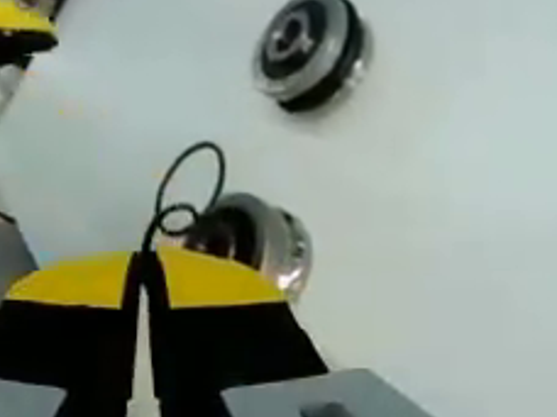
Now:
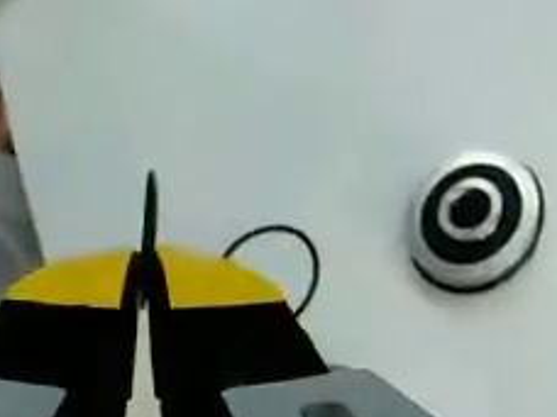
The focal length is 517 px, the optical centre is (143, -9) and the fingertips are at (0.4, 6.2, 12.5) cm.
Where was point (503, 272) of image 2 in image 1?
[329, 73]
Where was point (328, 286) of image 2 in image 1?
[230, 173]
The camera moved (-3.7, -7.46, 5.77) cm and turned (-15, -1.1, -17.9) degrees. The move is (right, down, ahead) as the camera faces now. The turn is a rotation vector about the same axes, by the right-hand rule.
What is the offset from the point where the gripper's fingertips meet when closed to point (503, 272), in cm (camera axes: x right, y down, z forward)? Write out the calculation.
In image 1: (329, 73)
Lens distortion: too large to triangulate
Depth ≈ 9.8 cm
Right of the camera ≈ 9.6 cm
Down from the camera ≈ 7.5 cm
From the fingertips = (right, down, depth) − fingertips = (9.6, 7.5, 9.8) − (0.4, 6.2, 12.5) = (9.2, 1.3, -2.7) cm
Would closing now pinch that exact spot? no
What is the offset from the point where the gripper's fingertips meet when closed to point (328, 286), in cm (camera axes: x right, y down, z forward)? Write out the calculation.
In image 1: (230, 173)
Lens distortion: too large to triangulate
Depth ≈ 14.5 cm
Right of the camera ≈ 6.2 cm
Down from the camera ≈ 9.9 cm
From the fingertips = (right, down, depth) − fingertips = (6.2, 9.9, 14.5) − (0.4, 6.2, 12.5) = (5.8, 3.7, 2.0) cm
Would closing now pinch that exact spot? no
